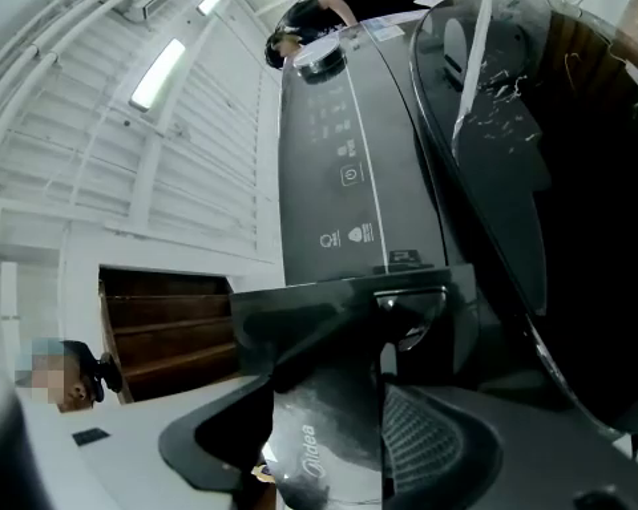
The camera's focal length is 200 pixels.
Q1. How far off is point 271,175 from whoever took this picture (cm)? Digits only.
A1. 343.4

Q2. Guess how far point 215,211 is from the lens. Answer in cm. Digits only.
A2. 228.3

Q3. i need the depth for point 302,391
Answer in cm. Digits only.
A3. 8.7

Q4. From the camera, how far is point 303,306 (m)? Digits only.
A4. 0.094

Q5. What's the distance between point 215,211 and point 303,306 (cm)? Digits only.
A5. 257.0

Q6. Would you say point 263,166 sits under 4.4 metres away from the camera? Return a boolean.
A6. True

